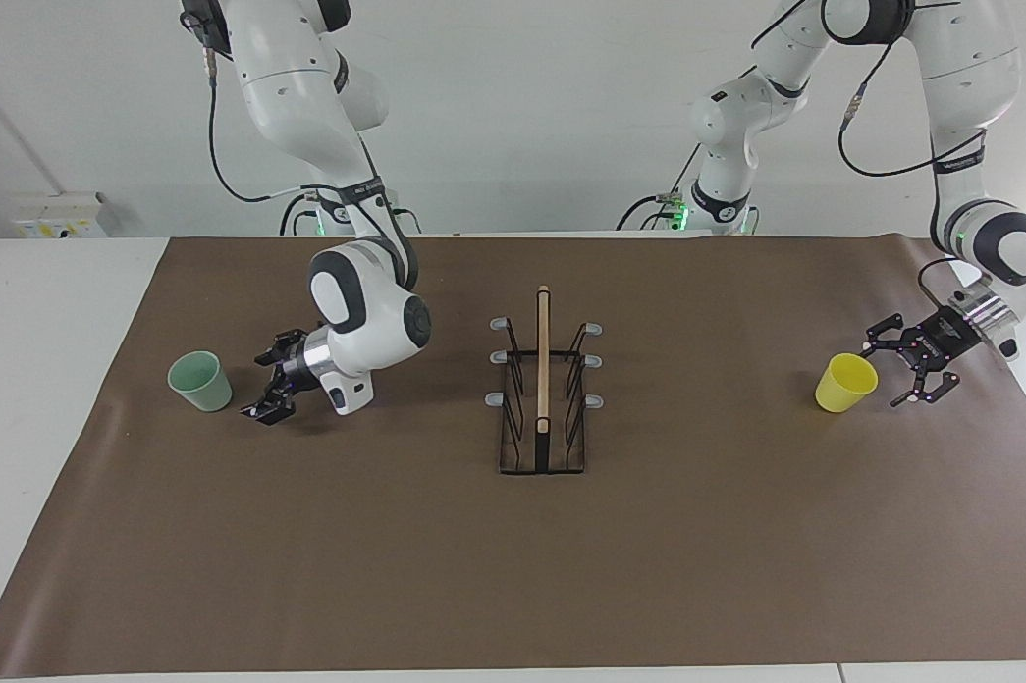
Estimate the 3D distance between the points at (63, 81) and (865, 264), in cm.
199.2
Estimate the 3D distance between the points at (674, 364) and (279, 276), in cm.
77.1
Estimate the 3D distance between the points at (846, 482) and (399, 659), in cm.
71.1
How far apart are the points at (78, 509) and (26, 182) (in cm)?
141.0
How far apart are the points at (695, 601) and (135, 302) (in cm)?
110.4
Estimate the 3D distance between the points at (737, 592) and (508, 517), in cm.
34.2
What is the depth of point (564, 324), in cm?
111.8
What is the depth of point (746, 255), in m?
1.222
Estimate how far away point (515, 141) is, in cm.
177.2
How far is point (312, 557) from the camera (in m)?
0.862
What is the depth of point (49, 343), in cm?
106.7
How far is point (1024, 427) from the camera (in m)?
1.014
